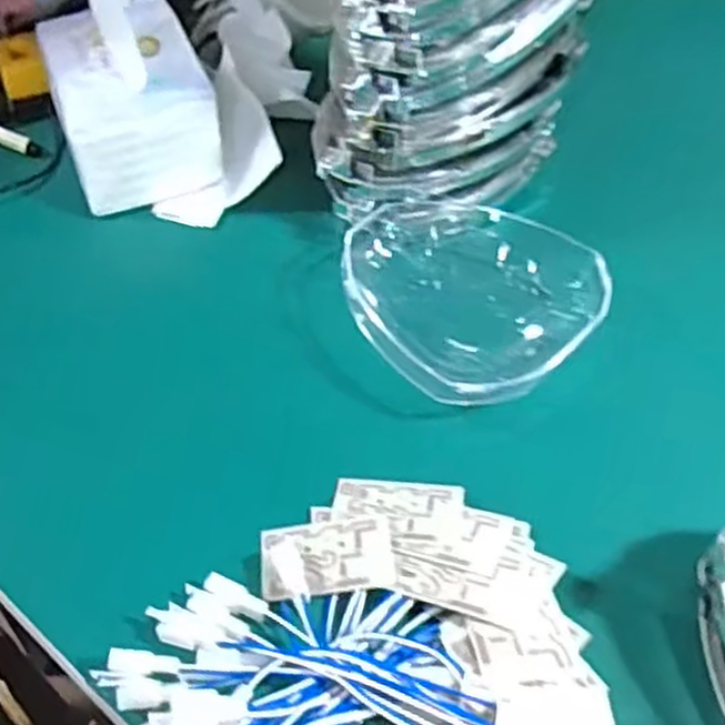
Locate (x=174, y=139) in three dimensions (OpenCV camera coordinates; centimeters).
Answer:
(-12.2, -14.0, 55.7)

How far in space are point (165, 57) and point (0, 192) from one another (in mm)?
143

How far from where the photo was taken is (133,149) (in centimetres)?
54.6

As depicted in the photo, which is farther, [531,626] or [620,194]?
[620,194]

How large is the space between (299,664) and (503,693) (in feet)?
0.27

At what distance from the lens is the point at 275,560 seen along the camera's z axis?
0.38m

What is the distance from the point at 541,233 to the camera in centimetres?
53.5

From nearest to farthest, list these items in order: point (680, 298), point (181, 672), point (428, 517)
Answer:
point (181, 672)
point (428, 517)
point (680, 298)

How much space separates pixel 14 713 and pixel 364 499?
19.6 cm

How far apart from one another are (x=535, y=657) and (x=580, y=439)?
34.6 centimetres

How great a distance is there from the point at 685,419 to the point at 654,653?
33.1cm

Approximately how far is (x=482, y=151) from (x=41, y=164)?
0.989 ft

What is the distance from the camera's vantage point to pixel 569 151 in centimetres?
67.9

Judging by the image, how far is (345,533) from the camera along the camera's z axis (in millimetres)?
393

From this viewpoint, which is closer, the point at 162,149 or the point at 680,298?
the point at 162,149

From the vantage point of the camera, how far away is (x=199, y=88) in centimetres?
55.4

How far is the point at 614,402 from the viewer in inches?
26.60

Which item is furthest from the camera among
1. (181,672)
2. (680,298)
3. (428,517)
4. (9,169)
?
(680,298)

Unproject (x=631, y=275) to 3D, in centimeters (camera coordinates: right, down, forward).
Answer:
(19.0, -5.7, 67.8)

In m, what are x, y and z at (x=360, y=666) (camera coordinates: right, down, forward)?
(-0.001, 0.124, 0.334)

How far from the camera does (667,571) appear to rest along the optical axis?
38.9 centimetres

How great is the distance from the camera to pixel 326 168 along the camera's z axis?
526 mm

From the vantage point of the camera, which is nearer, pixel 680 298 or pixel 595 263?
pixel 595 263
